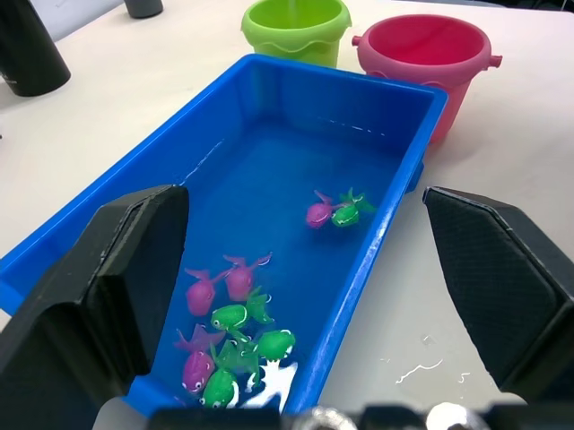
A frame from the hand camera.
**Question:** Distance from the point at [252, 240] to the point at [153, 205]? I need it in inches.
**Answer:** Best guess: 8.0 inches.

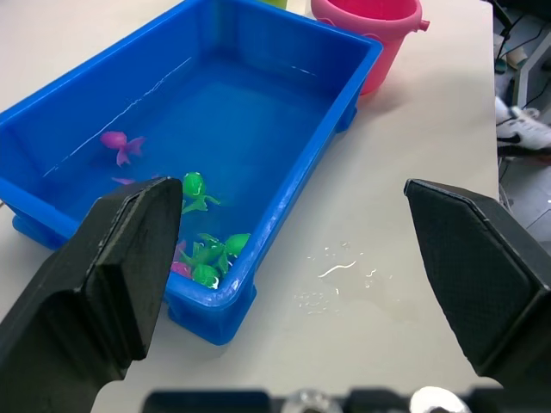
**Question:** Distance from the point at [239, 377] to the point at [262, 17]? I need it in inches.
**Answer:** Best guess: 13.0 inches.

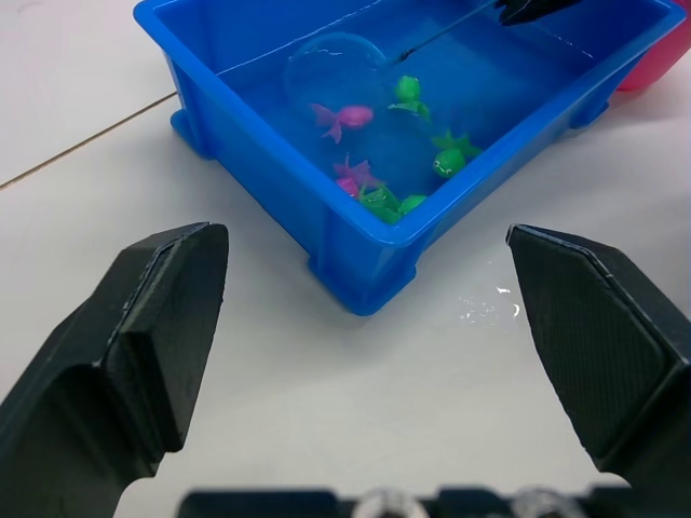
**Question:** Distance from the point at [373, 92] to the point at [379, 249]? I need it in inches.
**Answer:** Best guess: 6.6 inches.

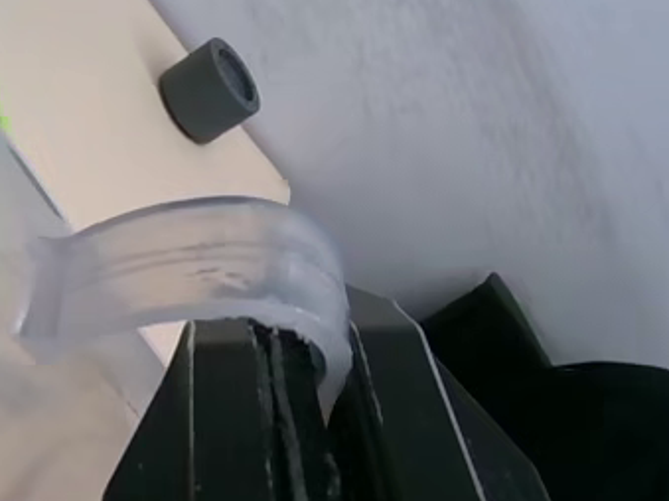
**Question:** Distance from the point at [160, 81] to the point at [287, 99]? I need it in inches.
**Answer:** Best guess: 6.0 inches.

